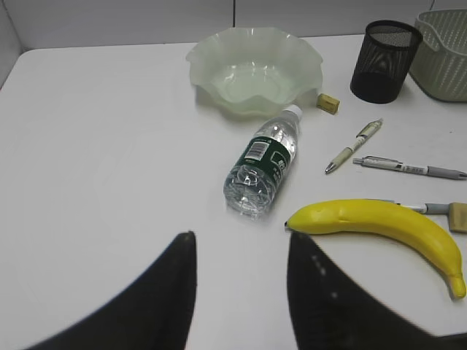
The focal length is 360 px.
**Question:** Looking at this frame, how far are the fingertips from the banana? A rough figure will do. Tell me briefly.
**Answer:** Distance is 32 cm.

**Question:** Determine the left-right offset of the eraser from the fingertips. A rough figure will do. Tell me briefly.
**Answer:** Estimate: 25 cm right.

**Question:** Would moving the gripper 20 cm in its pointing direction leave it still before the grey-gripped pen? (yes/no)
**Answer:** yes

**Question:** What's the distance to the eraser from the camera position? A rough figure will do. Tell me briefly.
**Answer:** 41 cm or so.

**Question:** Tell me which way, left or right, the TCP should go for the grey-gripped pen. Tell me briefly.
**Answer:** Should be right.

